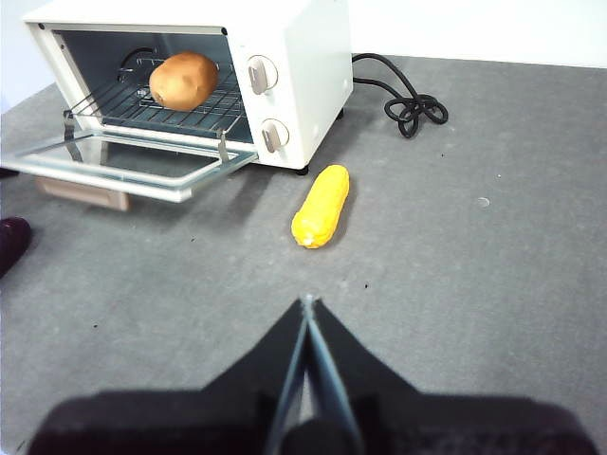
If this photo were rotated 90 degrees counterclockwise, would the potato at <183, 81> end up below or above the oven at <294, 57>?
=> Below.
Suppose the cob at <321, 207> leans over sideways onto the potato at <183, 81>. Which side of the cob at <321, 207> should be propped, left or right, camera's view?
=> Left.
